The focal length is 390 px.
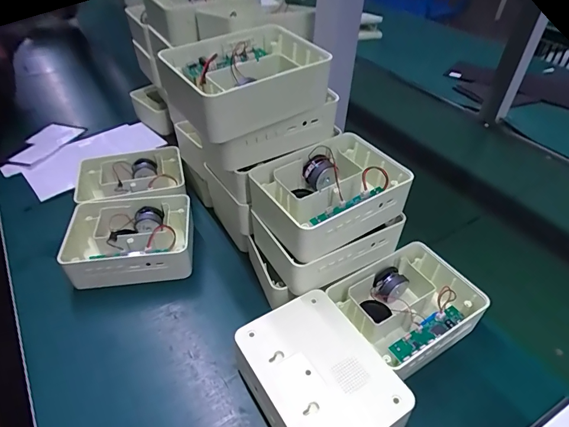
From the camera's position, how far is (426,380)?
385mm

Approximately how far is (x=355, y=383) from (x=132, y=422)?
0.21 metres

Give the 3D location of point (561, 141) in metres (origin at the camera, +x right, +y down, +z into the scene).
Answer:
(0.516, -0.134, 0.736)

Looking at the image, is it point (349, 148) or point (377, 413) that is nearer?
point (377, 413)

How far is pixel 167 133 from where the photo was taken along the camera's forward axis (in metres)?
0.72

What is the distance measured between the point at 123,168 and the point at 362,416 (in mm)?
465

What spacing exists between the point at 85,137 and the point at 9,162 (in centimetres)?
13.0

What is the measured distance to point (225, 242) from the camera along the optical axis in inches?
20.99

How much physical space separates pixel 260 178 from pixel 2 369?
733 mm

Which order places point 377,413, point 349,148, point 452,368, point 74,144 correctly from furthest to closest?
point 74,144 > point 349,148 > point 452,368 > point 377,413

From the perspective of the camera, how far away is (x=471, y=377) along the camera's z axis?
0.39 metres

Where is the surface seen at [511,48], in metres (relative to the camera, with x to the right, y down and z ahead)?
(0.396, -0.289, 0.690)

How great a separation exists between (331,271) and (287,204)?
82 mm

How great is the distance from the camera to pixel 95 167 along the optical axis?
57.8 centimetres

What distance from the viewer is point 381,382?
330 mm

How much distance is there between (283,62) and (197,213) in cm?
24.2

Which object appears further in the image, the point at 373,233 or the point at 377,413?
the point at 373,233

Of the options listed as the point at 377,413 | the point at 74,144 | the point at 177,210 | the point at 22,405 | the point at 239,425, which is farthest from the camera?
the point at 22,405

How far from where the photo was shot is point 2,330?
2.459 feet

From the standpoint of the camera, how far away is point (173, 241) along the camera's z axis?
1.576 feet

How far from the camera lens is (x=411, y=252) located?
0.46 meters

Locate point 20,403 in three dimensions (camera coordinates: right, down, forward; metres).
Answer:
(-0.539, 0.387, 0.805)

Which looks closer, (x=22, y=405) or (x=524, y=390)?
(x=524, y=390)
